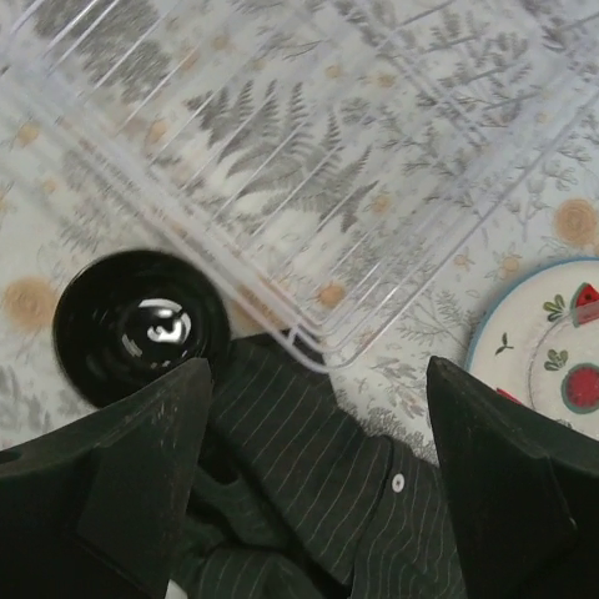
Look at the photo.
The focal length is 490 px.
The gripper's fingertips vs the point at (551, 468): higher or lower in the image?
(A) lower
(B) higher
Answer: B
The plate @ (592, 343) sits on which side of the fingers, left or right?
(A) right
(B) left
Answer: A
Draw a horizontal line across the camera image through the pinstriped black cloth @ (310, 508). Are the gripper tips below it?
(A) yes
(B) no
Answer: B
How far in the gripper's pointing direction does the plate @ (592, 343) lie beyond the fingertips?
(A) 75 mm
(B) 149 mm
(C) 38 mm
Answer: B
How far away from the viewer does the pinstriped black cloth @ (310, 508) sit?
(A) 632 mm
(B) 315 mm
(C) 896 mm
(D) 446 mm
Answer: B
